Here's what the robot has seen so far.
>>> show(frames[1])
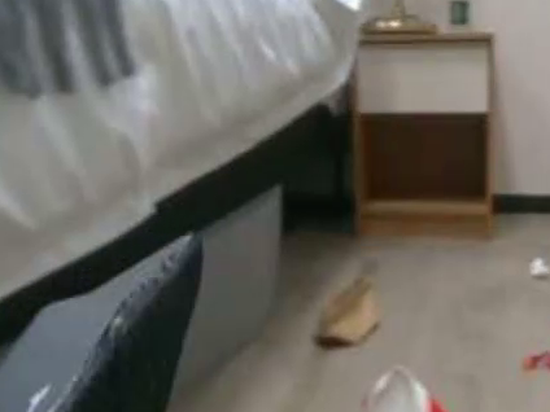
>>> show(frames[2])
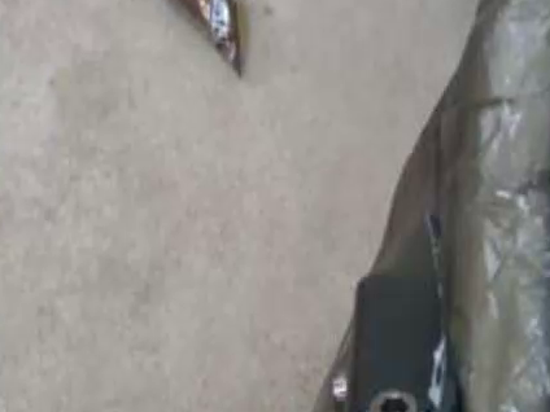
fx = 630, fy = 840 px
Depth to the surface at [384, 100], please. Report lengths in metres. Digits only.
0.65
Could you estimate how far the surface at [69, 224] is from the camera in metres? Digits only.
0.50
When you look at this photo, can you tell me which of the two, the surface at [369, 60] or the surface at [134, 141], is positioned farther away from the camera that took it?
surface at [369, 60]
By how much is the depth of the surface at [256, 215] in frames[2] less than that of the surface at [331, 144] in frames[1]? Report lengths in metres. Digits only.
1.27
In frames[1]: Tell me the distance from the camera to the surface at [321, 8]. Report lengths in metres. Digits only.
1.48
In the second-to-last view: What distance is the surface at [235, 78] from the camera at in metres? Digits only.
1.03
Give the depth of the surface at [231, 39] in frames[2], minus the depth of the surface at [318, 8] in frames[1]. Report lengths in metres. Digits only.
-0.87
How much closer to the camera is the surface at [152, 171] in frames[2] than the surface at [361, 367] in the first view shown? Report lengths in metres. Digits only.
0.49
